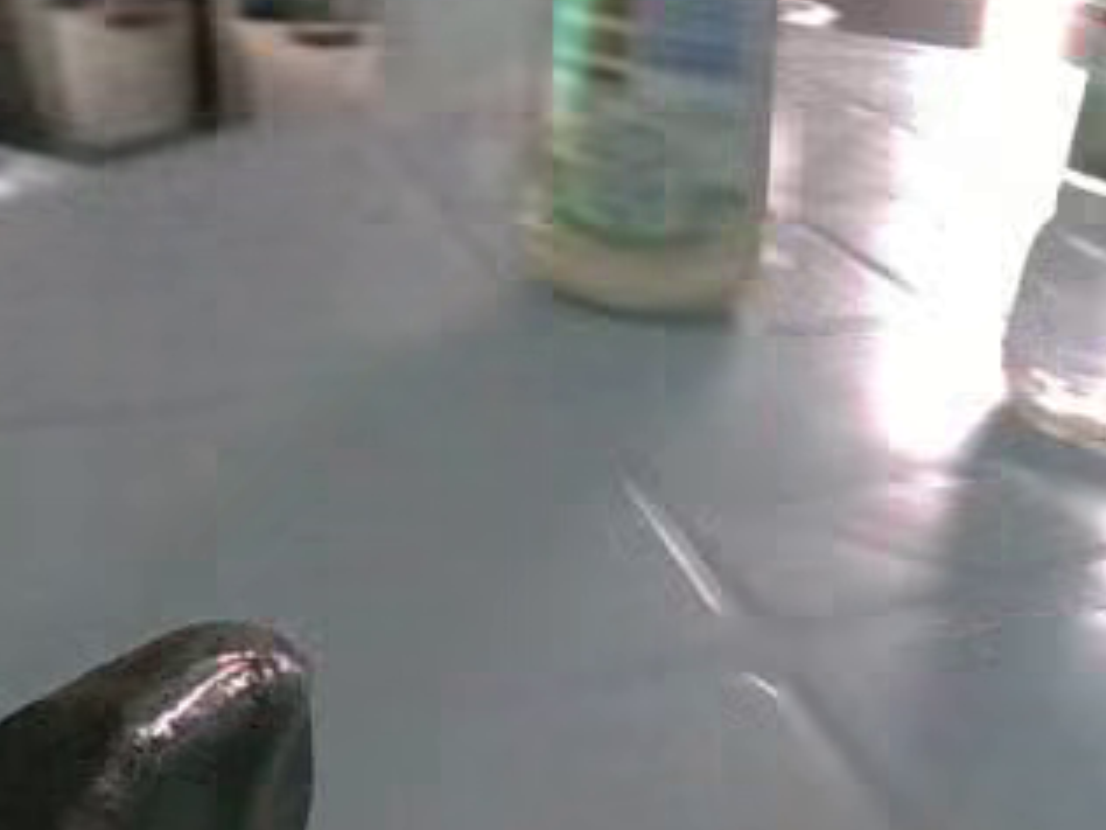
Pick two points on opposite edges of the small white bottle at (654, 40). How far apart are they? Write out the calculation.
Actual span: about 5.3 cm
Edges: (550, 32), (770, 49)
Span in pixels = sqrt((770 - 550)^2 + (49 - 32)^2) = 221 px
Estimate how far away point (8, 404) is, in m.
0.25
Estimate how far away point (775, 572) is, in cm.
23.2
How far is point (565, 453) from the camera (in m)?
0.26
